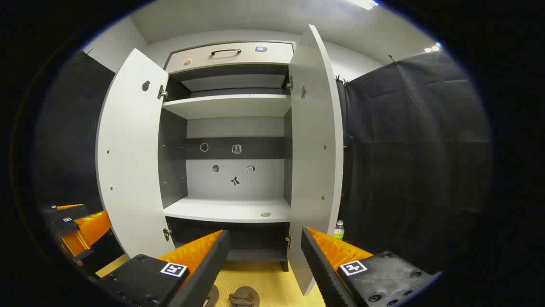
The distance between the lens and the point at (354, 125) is 1.167 m.
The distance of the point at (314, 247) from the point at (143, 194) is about 0.472 m.
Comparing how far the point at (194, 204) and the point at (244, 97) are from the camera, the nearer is the point at (244, 97).
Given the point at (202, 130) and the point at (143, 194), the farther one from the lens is the point at (202, 130).
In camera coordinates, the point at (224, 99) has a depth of 0.470 m.
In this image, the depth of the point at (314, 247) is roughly 0.099 m.
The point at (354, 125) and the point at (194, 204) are 1.291 m apart.
